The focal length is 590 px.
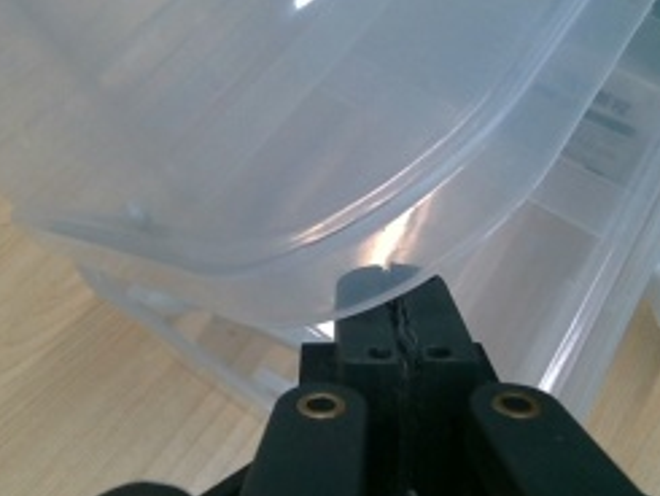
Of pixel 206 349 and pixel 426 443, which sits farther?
pixel 206 349

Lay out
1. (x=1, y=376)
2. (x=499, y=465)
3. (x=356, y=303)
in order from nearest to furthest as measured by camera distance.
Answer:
(x=499, y=465), (x=356, y=303), (x=1, y=376)

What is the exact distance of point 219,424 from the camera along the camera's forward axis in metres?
0.28

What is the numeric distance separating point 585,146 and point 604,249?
6.7 centimetres

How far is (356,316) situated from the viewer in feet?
0.31

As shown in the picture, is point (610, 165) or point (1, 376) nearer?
point (1, 376)

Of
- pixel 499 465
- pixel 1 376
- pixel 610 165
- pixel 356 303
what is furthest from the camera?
pixel 610 165

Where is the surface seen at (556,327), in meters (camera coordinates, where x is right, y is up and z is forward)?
(0.118, -0.042, 0.303)

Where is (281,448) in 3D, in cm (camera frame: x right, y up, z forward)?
(-0.5, -2.3, 6.5)

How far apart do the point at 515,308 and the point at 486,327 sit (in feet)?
0.07

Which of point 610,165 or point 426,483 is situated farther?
point 610,165

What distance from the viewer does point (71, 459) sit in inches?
10.64

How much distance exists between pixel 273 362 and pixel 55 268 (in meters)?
0.13

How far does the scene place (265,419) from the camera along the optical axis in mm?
281

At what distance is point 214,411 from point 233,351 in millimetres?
31

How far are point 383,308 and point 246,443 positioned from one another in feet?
0.65

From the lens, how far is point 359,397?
75 millimetres

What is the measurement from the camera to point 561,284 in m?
0.31

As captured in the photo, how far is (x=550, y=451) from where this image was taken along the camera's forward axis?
6.3 centimetres

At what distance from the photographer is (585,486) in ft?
0.19

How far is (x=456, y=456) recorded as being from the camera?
0.264 feet

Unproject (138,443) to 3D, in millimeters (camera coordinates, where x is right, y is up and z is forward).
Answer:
(-92, -94, 274)
